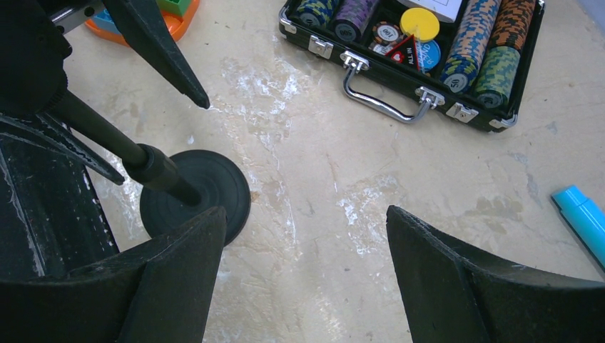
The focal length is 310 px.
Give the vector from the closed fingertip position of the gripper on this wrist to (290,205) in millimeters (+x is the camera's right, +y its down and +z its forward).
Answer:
(-18, 6, 186)

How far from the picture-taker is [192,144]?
1.116 ft

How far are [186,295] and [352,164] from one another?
0.901ft

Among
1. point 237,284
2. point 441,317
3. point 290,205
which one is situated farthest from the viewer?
point 290,205

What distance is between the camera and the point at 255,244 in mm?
320

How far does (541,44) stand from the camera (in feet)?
1.422

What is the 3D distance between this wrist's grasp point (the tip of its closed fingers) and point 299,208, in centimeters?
18.6

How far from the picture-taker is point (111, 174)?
0.157 m

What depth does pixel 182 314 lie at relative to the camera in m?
0.097

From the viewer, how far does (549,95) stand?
41.2cm

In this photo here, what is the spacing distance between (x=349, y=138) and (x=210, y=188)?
16.5 centimetres

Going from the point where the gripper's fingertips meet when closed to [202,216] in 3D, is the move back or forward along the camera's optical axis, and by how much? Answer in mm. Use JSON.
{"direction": "back", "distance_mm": 24}

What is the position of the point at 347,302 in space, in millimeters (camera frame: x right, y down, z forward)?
(40, 129, 314)

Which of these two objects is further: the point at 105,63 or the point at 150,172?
the point at 105,63

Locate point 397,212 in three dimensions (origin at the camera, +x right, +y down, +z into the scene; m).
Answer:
(0.039, 0.016, 0.135)

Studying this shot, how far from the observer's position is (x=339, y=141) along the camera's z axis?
0.360m

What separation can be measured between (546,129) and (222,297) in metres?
0.442

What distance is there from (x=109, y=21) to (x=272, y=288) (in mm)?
329

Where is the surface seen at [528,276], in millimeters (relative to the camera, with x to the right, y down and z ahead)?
(49, 22, 68)

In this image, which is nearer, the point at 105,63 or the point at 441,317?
the point at 441,317

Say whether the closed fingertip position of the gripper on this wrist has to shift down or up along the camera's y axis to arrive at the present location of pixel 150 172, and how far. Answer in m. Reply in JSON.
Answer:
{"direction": "up", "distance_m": 0.028}

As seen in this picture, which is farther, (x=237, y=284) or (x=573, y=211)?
(x=573, y=211)

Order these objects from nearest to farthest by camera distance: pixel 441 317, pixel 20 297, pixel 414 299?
pixel 20 297 < pixel 441 317 < pixel 414 299

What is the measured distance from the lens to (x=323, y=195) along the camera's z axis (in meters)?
0.341

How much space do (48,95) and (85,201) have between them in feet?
0.846

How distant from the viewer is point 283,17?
0.353m

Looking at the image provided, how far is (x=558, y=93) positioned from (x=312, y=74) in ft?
1.106
